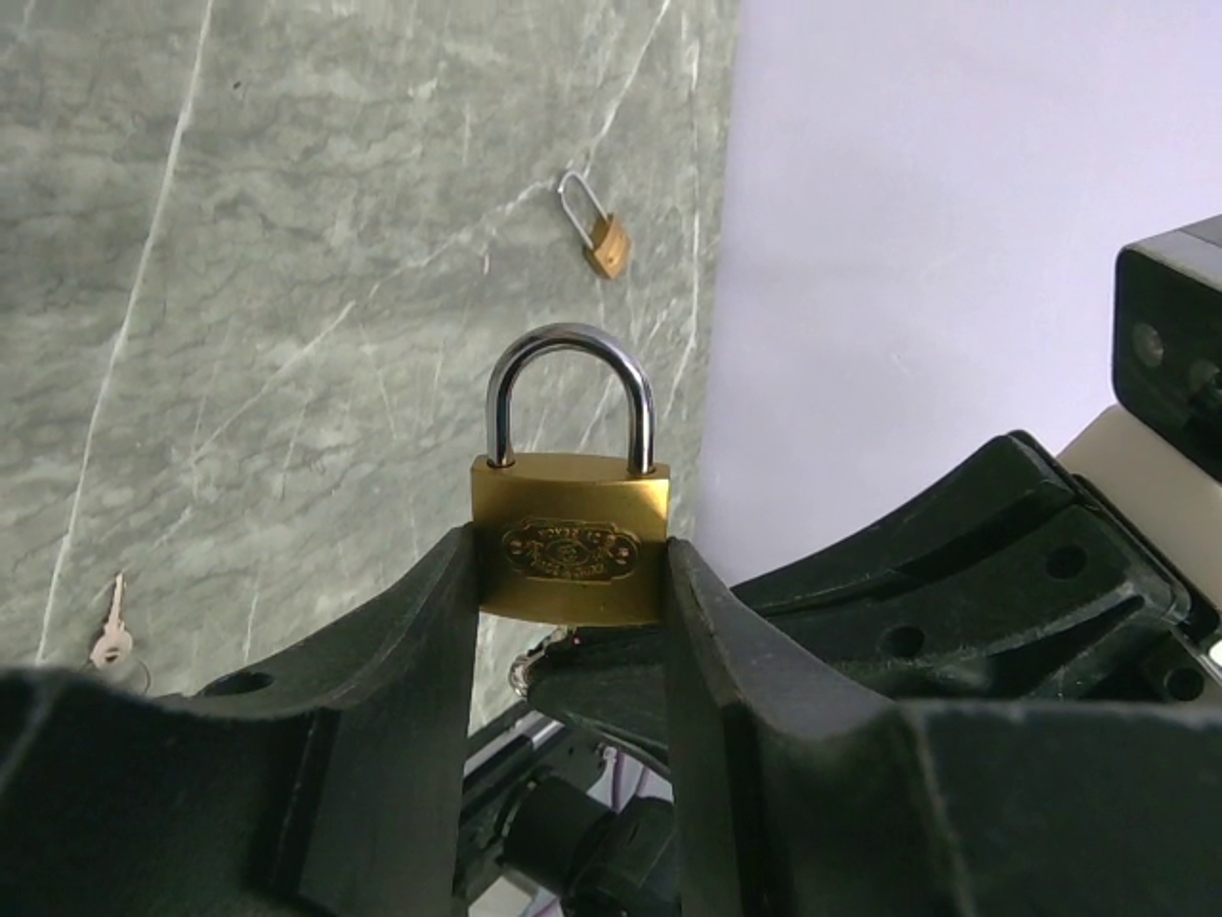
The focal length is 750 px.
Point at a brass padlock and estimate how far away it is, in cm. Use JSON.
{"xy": [569, 526], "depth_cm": 13.7}
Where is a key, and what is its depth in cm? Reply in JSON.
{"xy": [111, 648], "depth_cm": 26.7}
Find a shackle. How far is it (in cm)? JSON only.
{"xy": [566, 335], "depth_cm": 12.9}
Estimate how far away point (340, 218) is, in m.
0.31
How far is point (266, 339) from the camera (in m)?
0.29
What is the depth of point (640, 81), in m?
0.45
